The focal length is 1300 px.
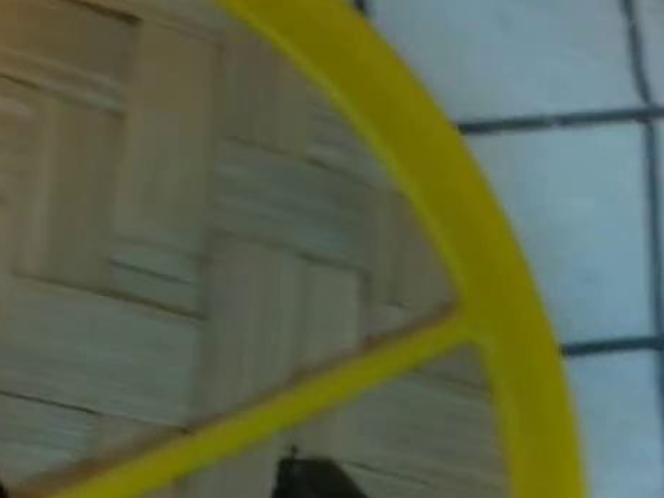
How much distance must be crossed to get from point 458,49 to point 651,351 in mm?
62

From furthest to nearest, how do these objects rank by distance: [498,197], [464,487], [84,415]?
[498,197] → [464,487] → [84,415]

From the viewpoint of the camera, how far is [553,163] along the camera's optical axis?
0.23 m

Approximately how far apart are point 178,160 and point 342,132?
2.8 cm

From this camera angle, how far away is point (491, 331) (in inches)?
8.12

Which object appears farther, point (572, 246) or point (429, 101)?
point (572, 246)

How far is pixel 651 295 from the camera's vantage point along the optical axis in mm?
238

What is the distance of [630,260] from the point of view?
9.32 inches

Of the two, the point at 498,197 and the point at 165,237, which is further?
the point at 498,197

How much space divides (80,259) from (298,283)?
33 millimetres

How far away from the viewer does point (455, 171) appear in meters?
0.21

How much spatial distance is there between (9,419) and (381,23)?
9.5 centimetres

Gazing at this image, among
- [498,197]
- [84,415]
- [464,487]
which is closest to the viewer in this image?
[84,415]

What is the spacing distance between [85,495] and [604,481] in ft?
0.33

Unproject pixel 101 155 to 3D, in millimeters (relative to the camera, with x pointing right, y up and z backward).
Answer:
(-32, 13, -179)

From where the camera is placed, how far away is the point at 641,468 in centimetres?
23.6

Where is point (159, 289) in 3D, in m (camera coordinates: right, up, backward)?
(-0.024, -0.006, -0.179)

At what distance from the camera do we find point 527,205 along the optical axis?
0.23 meters

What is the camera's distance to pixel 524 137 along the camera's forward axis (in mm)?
230

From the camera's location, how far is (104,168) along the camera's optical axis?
179 mm

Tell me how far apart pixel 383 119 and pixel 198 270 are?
0.04 metres

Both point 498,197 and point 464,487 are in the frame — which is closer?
point 464,487

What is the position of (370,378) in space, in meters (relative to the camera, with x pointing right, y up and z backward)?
(0.005, -0.019, -0.194)
